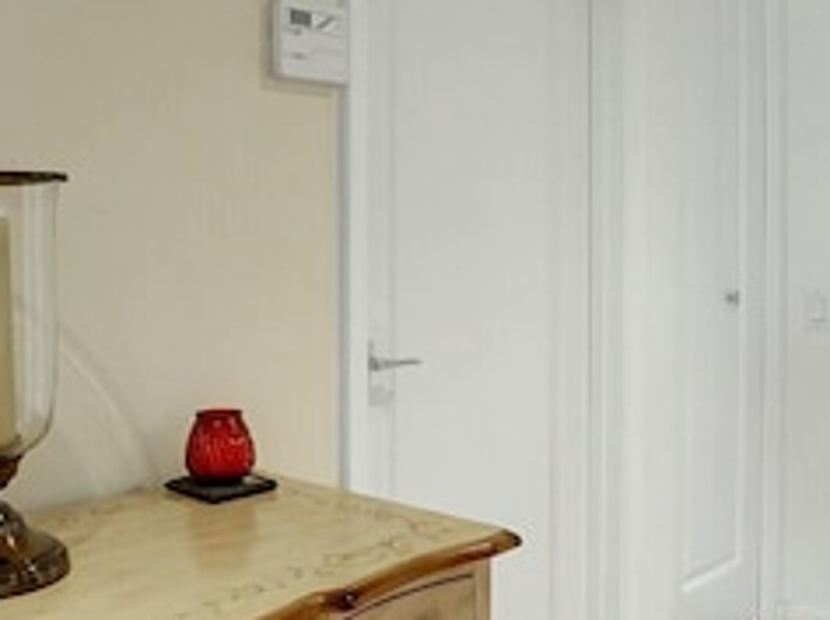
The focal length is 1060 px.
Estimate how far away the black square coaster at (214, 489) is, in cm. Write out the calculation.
Edges: (166, 490), (278, 488)
Actual size ~ 15.2 cm
Size in the image = sqrt((278 - 166)**2 + (490 - 488)**2) = 112 px
Distance from the camera = focal length * actual size / size in the image = 1060 * 15.2 / 112 = 143.9 cm
